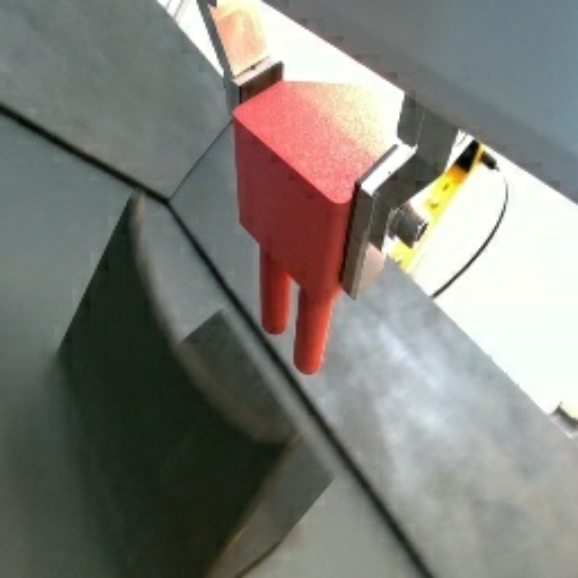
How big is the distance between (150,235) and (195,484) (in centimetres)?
29.3

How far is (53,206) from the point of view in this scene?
28.0 cm

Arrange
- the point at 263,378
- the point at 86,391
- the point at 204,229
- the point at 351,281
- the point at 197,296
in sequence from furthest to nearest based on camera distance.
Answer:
1. the point at 204,229
2. the point at 197,296
3. the point at 263,378
4. the point at 86,391
5. the point at 351,281

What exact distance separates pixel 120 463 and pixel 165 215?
1.158 feet

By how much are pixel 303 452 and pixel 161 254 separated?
9.20 inches

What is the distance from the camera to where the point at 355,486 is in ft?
1.03

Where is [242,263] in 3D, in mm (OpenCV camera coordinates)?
(-49, -27, 443)

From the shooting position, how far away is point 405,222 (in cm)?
10.6

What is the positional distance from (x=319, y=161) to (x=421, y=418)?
29.4 centimetres

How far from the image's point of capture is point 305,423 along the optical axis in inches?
13.14

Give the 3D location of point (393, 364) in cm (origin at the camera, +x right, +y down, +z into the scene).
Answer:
(12.1, 5.9, 38.1)

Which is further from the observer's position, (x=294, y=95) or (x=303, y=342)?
(x=303, y=342)

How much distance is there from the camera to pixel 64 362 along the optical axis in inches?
7.11

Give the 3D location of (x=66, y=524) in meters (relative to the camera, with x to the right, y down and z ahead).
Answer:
(-0.080, 0.065, 0.129)

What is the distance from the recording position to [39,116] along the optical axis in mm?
351

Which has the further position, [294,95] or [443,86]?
[294,95]

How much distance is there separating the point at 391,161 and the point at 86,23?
0.43m

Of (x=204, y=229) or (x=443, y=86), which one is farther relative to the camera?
(x=204, y=229)

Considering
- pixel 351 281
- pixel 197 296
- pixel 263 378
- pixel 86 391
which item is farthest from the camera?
pixel 197 296

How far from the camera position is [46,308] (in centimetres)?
19.8

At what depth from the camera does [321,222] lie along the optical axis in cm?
11.6

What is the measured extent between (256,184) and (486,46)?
3.31 inches

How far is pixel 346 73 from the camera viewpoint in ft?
2.14
